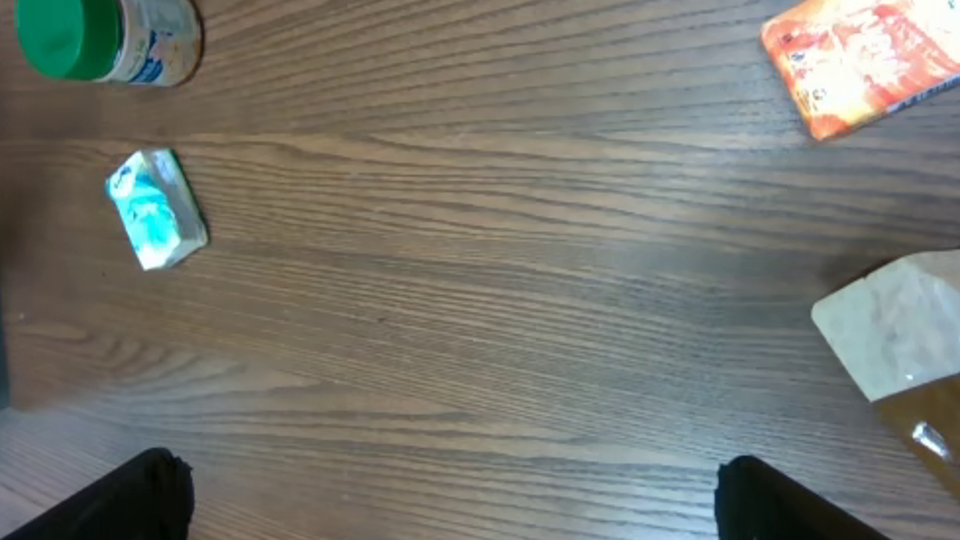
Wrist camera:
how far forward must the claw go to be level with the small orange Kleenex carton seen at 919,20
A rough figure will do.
About 0.17 m.
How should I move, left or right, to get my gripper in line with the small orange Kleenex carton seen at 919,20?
Going by the photo, right.
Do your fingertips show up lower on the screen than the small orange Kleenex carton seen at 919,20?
Yes.
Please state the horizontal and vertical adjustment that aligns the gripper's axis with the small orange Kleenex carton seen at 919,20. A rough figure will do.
Go 0.16 m to the right and 0.05 m up.
